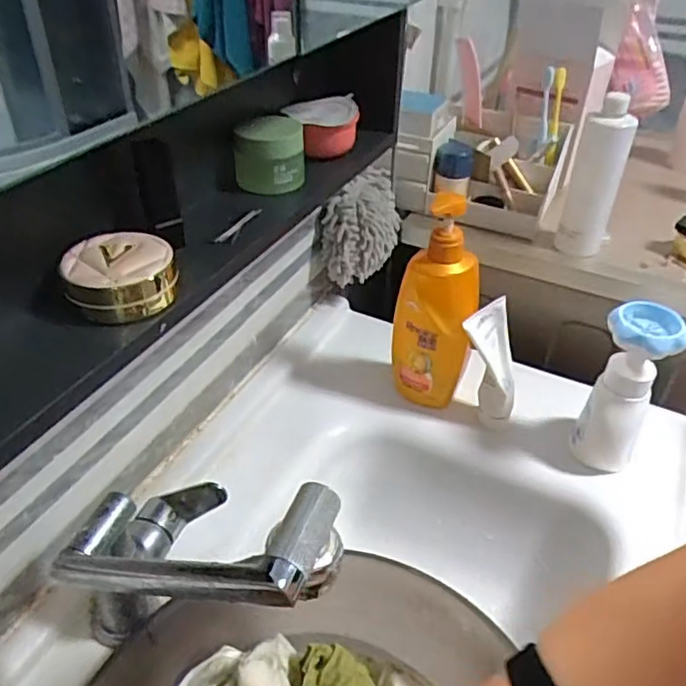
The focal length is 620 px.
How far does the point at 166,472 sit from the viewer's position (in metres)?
0.65

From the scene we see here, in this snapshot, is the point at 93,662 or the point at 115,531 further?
the point at 93,662

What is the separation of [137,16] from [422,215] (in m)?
1.87

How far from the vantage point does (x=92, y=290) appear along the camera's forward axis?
0.40 m

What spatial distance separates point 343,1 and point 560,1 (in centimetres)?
106.7

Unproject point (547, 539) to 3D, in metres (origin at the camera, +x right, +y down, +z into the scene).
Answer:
(0.228, 0.219, 0.695)

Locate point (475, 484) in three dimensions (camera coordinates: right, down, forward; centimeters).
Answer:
(15.5, 16.5, 72.9)

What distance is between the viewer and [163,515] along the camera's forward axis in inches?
21.55

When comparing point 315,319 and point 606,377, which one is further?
point 315,319

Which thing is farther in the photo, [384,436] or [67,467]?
[384,436]

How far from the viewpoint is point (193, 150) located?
539 mm

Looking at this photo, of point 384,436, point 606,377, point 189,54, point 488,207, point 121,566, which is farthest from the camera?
point 189,54

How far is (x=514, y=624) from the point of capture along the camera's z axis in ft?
2.29

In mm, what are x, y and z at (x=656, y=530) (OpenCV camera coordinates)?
(329, 197, 655)

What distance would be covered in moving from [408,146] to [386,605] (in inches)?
22.70

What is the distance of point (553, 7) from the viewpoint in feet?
2.71

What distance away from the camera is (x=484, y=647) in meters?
0.49

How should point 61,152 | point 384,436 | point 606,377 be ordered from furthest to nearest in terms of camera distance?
point 61,152, point 384,436, point 606,377

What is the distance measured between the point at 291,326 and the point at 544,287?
345mm

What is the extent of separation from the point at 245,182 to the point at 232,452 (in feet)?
0.99

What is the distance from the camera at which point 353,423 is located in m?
0.76

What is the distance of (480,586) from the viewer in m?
0.72

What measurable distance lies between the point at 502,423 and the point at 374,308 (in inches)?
23.23
